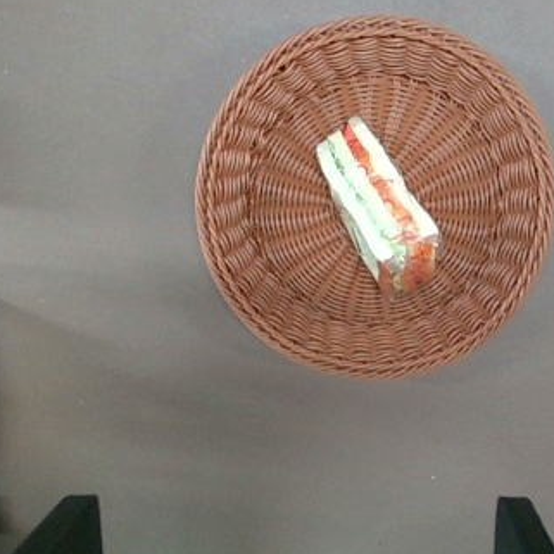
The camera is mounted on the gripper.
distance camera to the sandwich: 49 cm
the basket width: 29 cm
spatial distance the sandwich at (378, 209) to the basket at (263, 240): 15 cm
